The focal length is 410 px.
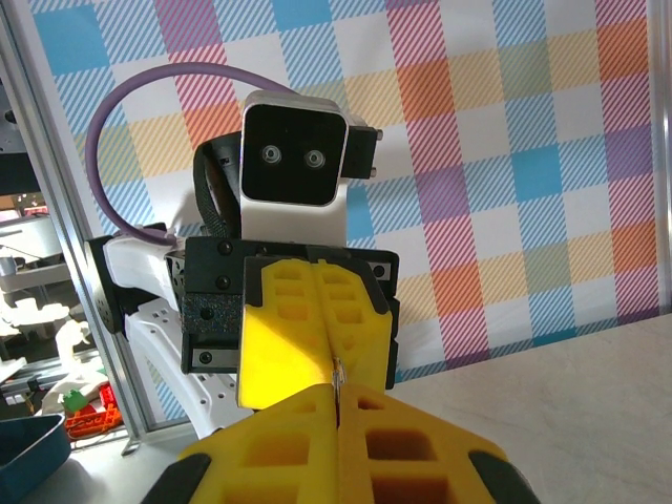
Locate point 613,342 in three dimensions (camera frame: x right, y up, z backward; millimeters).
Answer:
(472, -149, -682)

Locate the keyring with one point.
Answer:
(338,374)

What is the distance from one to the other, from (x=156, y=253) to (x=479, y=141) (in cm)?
55.6

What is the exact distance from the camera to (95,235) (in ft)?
2.19

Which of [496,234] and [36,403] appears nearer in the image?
[496,234]

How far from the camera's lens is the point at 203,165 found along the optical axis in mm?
251

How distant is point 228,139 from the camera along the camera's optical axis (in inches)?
9.21

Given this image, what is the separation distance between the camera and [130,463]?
2.097 ft

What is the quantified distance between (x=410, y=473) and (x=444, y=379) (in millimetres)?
678

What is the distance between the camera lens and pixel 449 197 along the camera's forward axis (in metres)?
0.71

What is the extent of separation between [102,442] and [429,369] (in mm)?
599

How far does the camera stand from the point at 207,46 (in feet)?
2.07

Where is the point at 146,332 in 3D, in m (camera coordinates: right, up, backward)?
(-0.209, -0.089, -0.465)

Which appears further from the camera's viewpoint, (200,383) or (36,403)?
(36,403)

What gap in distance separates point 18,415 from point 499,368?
3.726 ft

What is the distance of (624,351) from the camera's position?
65.2cm

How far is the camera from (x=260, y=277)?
146 mm

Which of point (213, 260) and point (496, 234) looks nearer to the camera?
point (213, 260)
